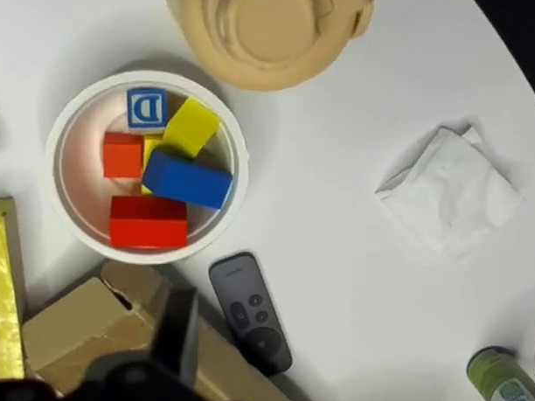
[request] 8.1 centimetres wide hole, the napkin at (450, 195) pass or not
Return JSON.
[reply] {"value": false}
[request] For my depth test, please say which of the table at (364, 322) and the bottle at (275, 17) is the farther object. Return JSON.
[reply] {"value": "table"}
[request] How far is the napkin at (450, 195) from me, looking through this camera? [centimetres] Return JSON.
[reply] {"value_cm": 57.8}
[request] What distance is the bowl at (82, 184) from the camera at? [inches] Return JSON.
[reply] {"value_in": 20.5}
